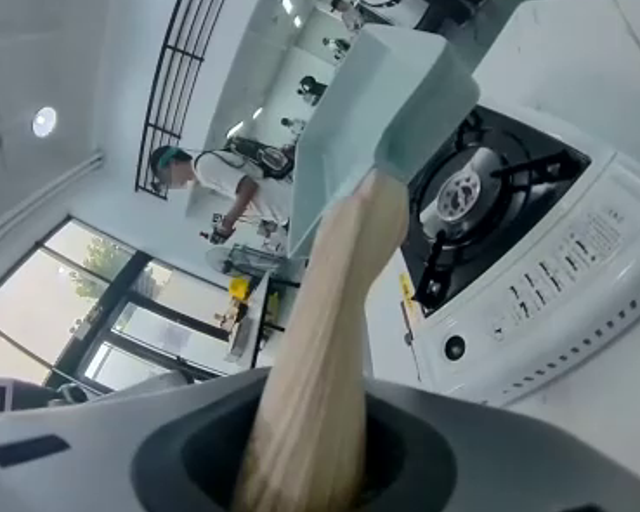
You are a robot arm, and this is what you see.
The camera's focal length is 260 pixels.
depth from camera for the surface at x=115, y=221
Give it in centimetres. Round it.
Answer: 435 cm from the camera.
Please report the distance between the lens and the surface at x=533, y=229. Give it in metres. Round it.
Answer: Depth: 0.19 m.
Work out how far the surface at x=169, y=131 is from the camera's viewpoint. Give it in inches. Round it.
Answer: Maybe 159 in.
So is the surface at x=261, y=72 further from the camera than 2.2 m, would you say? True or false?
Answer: true
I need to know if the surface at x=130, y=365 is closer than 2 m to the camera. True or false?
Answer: false
